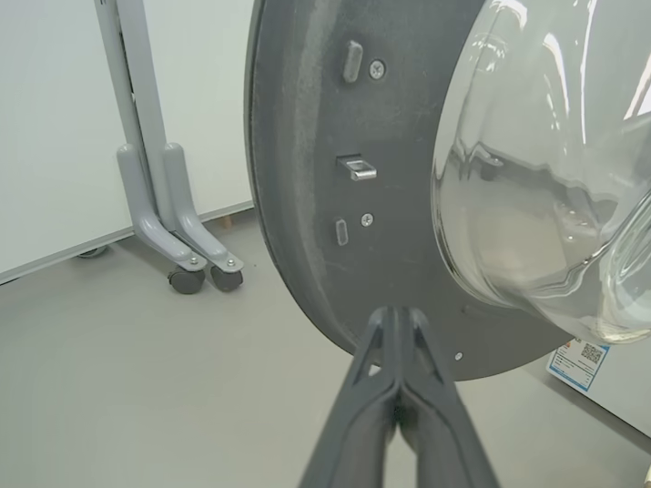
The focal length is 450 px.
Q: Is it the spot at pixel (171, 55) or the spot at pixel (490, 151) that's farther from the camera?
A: The spot at pixel (171, 55).
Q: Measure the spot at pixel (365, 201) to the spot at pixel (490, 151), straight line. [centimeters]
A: 6.8 cm.
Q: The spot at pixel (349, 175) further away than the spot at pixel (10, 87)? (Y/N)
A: N.
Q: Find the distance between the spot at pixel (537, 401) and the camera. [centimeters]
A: 65.2 cm.
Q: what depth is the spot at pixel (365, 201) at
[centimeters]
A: 22.9 cm.
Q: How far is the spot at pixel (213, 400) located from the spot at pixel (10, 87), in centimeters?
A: 59.4 cm.
